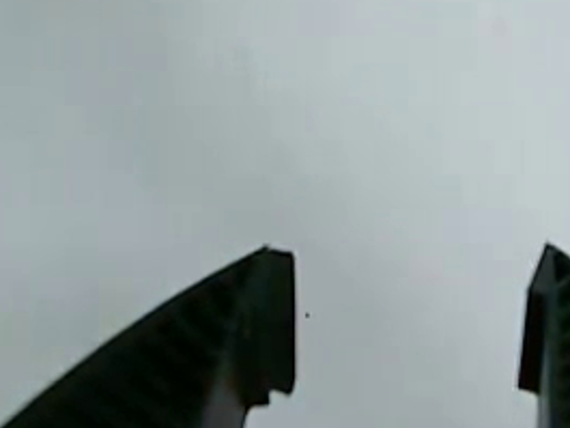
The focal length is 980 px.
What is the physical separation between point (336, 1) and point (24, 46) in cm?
8.2

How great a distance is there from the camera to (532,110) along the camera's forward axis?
0.750 feet

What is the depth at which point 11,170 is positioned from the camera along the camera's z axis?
0.850ft

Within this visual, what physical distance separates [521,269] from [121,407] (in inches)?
6.10

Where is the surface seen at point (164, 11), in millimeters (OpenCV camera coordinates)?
(-30, -50, 242)

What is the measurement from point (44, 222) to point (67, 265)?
0.013 m

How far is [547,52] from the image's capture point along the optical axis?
225 mm

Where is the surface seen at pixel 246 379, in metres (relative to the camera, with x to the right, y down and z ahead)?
(-0.005, 0.020, 0.121)

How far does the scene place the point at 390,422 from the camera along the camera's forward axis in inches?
9.85

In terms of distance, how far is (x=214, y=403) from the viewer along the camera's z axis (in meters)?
0.107

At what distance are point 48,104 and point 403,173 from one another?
3.66 inches

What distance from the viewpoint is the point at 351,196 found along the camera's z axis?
243 mm

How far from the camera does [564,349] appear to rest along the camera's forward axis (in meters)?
0.110

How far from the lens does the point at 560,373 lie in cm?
10.6

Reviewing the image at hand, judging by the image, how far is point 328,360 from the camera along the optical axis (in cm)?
25.0

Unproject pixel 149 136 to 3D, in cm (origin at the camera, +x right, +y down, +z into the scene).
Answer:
(-3.5, -2.0, 25.0)
